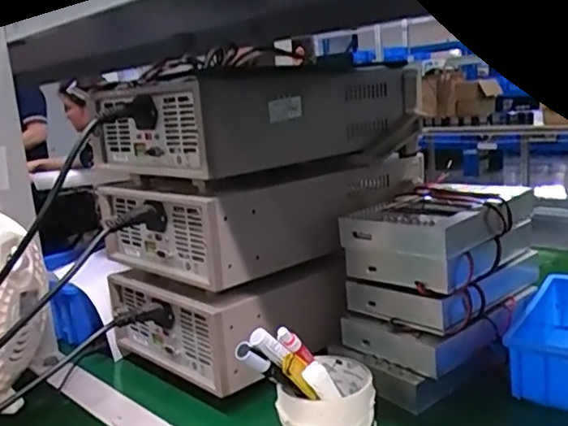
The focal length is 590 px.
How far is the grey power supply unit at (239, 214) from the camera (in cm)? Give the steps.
Opposite edges: (101, 214), (423, 179)
Physical size ≈ 38.4 cm
Size in the image = √((423 − 101)² + (214 − 179)²) = 324 px
Distance = focal length × physical size / size in the image = 590 × 38.4 / 324 = 69.9 cm
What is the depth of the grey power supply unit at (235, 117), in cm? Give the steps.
Opposite edges: (94, 138), (420, 101)
Physical size ≈ 38.8 cm
Size in the image = √((420 − 94)² + (138 − 101)²) = 328 px
Distance = focal length × physical size / size in the image = 590 × 38.8 / 328 = 69.8 cm
